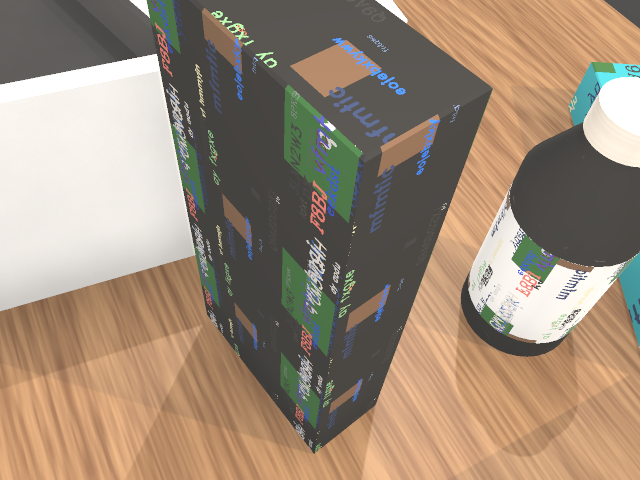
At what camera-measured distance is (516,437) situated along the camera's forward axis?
0.273m

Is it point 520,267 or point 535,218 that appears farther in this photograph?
point 520,267

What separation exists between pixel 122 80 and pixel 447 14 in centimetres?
30.9

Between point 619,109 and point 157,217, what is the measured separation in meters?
0.196

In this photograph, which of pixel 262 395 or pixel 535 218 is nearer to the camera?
pixel 535 218

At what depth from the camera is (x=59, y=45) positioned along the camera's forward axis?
1.312 ft

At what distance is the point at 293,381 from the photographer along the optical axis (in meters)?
0.231

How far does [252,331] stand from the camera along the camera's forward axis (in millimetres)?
243

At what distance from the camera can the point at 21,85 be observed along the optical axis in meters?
0.213

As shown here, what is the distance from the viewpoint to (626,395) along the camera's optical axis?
0.945 ft

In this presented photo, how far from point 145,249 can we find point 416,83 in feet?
0.679

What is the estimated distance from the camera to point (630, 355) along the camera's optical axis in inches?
11.83

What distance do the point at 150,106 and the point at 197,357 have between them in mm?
119

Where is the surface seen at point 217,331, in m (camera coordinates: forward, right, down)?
(0.295, -0.049, 0.044)

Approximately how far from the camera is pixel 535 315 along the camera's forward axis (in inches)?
10.43

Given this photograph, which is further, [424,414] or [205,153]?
[424,414]

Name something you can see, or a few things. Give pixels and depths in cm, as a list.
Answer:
- box (313, 184): 13.4 cm

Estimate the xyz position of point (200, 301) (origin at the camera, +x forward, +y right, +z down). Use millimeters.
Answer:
(304, -59, 31)
